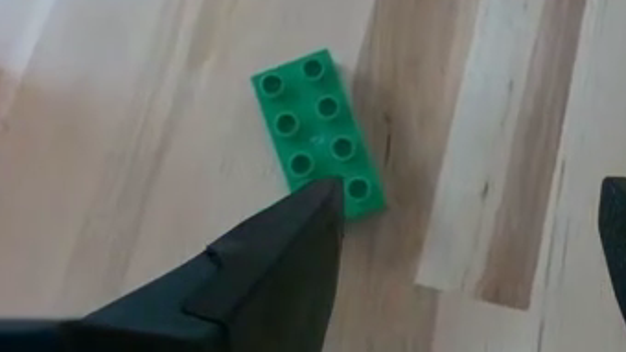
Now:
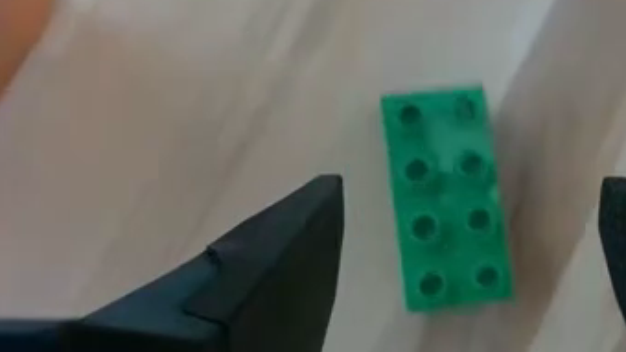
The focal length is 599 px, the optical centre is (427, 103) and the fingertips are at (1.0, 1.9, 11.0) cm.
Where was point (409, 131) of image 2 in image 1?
[275, 96]
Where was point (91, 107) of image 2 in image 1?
[38, 149]
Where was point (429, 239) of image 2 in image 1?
[306, 172]
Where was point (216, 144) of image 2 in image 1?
[140, 152]
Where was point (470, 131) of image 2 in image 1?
[322, 84]
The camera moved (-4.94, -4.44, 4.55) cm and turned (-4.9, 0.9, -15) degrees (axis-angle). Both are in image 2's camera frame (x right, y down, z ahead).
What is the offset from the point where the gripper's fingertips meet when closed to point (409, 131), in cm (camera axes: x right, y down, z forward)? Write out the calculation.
Match in image 1: (275, 96)
Lens distortion: small
With the camera's turn undone = (275, 96) rotated by (4.9, -0.9, 15) degrees = (278, 4)
Shift in x = 278 - 409 = -131 px
Pixels from centre = 278 - 427 = -149 px
Depth = (focal length * move right - pixels from centre * move ahead) / shift = (599 * (-4.94) - (-149) * 4.55) / (-131) = (-2959.06 - (-677.95)) / (-131) = -2281.11 / (-131) = 17.4 cm
Right of the camera = (x - centre x) * depth / focal length = (409 - 427) * 17.4 / 599 = -0.5 cm
Down from the camera = (y - centre y) * depth / focal length = (131 - 103) * 17.4 / 599 = 0.8 cm
From the fingertips = (right, down, depth) - fingertips = (-0.5, 0.8, 17.4) - (1.0, 1.9, 11.0) = (-1.5, -1.1, 6.4) cm
Between the fingers? no
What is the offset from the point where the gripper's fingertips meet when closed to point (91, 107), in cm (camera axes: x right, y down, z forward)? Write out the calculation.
Match in image 1: (38, 149)
Lens distortion: small
With the camera's turn undone = (38, 149) rotated by (4.9, -0.9, 15) degrees = (31, -6)
Shift in y = -6 - 107 = -113 px
Pixels from centre = -6 - 103 = -109 px
Depth = (focal length * move down - pixels from centre * move ahead) / shift = (599 * (-4.44) - (-109) * 4.55) / (-113) = (-2659.56 - (-495.95)) / (-113) = -2163.61 / (-113) = 19.1 cm
Right of the camera ≈ -10.9 cm
Down from the camera ≈ 0.1 cm
From the fingertips = (right, down, depth) - fingertips = (-10.9, 0.1, 19.1) - (1.0, 1.9, 11.0) = (-11.9, -1.8, 8.1) cm
Between the fingers? no
